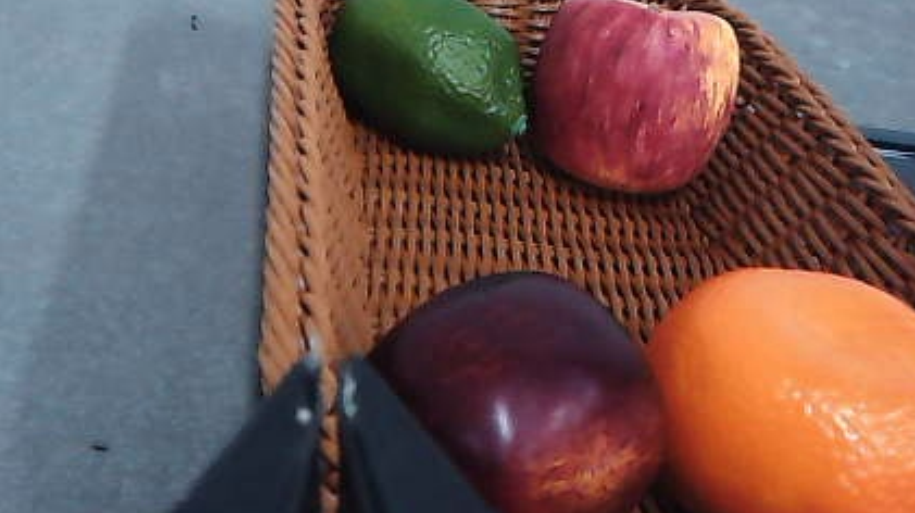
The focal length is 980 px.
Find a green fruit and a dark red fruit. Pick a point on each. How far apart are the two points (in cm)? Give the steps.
Green fruit: at (429, 66), depth ≈ 34.9 cm
Dark red fruit: at (527, 396), depth ≈ 20.0 cm
Gap in the image plane ≈ 8.0 cm
Depth gap = 34.9 − 20.0 = 14.9 cm
Total distance = √(gap in the image plane² + depth gap²) = √(8.0² + 14.9²) = 16.9 cm
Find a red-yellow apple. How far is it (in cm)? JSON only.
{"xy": [637, 92], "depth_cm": 33.4}
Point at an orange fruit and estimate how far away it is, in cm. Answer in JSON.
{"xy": [822, 409], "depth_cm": 21.0}
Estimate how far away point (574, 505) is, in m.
0.199
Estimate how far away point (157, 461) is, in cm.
25.4
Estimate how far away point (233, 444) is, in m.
0.101
